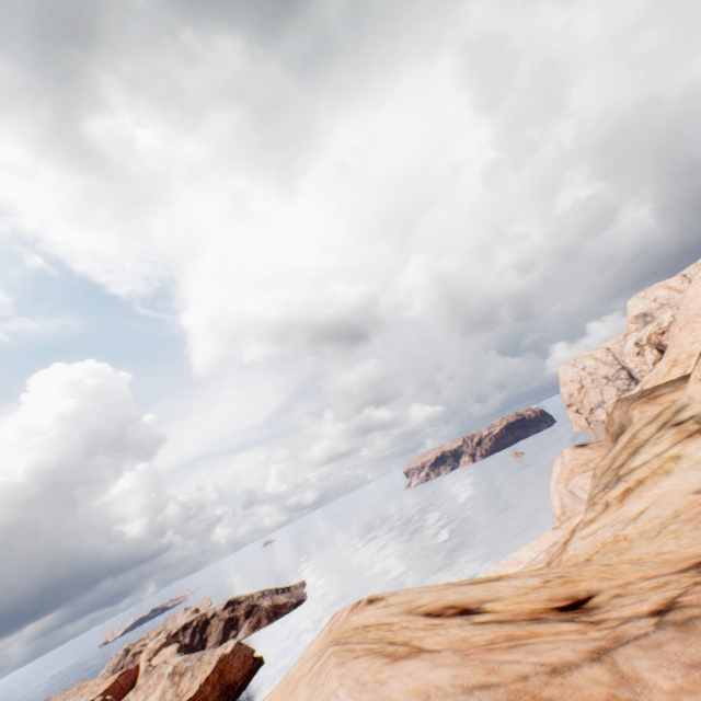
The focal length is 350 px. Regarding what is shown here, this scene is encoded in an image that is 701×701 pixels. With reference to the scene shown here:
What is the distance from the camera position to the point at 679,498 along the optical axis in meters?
7.89

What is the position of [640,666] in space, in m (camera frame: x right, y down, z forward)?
(2.46, 2.69, 2.98)

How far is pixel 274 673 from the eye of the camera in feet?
214

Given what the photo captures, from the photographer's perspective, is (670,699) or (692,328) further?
(692,328)

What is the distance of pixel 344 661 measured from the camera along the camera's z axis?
4.03 m

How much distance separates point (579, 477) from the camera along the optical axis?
66.6 feet

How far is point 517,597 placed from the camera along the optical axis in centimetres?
560

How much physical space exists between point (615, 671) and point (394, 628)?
2.84 m

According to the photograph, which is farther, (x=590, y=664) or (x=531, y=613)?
(x=531, y=613)

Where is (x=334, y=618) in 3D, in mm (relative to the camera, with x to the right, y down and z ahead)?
(-419, 7068, 9250)

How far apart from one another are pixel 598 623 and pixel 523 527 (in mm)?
87639

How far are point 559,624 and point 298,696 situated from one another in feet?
10.4

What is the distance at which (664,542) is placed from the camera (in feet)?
20.6

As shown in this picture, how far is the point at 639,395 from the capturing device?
15133 millimetres

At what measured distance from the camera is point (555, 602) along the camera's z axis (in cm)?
497

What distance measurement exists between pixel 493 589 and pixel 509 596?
73 centimetres

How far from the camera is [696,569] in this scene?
4.50m

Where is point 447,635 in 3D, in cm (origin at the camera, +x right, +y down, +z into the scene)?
(120, 353, 433)

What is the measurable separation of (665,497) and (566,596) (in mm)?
5429

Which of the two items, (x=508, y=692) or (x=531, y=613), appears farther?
(x=531, y=613)

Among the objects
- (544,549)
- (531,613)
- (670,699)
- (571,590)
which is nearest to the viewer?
(670,699)

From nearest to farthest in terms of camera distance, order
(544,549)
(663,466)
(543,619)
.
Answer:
(543,619) < (663,466) < (544,549)

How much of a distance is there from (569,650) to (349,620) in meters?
3.60
